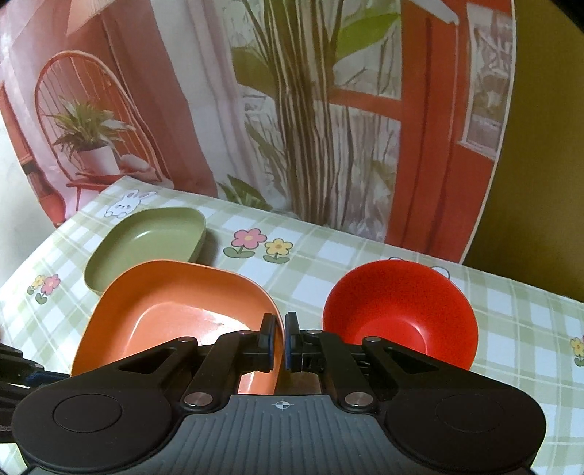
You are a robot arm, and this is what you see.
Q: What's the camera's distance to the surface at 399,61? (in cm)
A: 18.6 cm, roughly.
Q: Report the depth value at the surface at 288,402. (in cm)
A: Its depth is about 5.7 cm.
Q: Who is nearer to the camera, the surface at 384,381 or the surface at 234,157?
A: The surface at 384,381 is in front.
